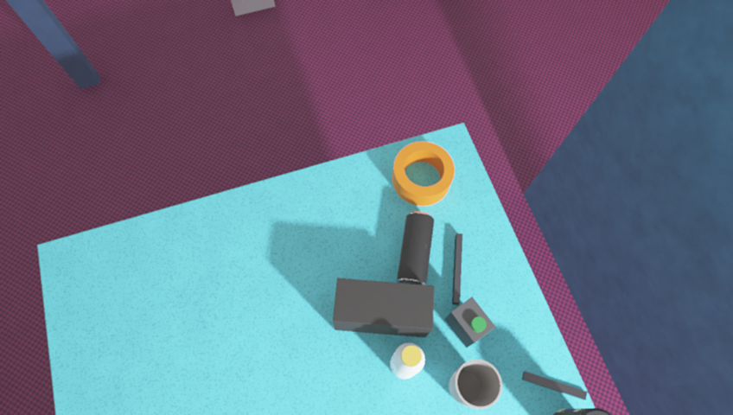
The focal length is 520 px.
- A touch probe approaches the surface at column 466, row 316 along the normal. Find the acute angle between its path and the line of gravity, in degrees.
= 0
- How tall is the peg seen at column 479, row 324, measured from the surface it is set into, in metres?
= 0.012
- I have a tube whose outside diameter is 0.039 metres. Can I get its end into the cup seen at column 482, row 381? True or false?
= true
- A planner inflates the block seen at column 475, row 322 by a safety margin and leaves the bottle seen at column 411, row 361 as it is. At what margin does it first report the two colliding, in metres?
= 0.081
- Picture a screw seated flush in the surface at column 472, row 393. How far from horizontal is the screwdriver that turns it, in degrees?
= 89
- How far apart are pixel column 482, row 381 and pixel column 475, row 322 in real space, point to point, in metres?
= 0.109
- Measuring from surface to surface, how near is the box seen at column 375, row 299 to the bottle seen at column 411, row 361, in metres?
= 0.023
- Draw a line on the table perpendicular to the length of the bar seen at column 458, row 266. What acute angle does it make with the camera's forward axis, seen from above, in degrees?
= 84
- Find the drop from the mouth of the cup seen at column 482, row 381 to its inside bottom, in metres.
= 0.100
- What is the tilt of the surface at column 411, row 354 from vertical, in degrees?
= 90
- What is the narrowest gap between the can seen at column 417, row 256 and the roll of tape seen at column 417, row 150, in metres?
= 0.031
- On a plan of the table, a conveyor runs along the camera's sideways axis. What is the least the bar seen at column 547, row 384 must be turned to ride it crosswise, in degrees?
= 75
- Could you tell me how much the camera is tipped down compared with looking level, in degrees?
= 68
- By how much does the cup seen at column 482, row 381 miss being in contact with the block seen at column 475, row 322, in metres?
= 0.031
